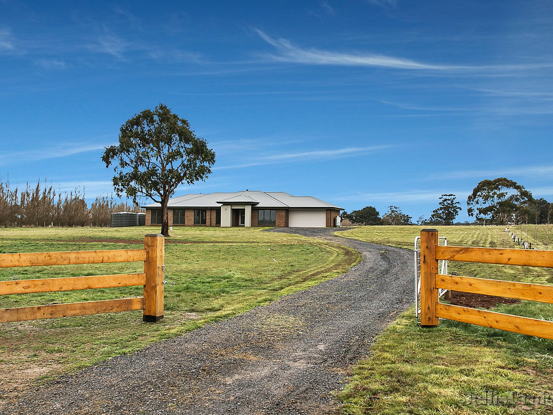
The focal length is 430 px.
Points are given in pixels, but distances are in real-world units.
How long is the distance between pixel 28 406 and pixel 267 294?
246 inches

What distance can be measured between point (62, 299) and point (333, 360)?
673 centimetres

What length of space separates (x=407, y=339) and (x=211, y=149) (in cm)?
3128

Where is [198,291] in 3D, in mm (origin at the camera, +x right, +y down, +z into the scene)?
(-1848, 2011, 10327)

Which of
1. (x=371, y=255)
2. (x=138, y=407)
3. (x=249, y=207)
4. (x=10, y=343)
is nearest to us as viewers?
(x=138, y=407)

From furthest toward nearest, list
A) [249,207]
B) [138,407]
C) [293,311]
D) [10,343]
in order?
[249,207] > [293,311] > [10,343] > [138,407]

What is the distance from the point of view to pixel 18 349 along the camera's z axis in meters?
5.78

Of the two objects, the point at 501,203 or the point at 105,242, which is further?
the point at 501,203

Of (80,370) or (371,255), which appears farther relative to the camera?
(371,255)

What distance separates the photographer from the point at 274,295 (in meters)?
9.70

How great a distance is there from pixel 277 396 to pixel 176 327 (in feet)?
10.5

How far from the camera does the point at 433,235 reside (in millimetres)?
6531

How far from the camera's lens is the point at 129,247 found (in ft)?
72.9

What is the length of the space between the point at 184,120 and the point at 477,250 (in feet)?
103

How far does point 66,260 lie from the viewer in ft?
21.8

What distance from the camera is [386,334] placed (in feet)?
20.2

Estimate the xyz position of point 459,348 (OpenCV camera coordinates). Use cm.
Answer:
(231, 178, 535)

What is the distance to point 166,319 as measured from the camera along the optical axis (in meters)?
7.39

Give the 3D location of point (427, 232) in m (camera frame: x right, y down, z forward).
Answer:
(2.34, 0.39, 6.59)

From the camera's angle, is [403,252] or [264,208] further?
[264,208]

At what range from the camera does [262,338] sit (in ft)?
19.9

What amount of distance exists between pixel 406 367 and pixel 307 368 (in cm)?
109

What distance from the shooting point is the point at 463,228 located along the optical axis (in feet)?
151
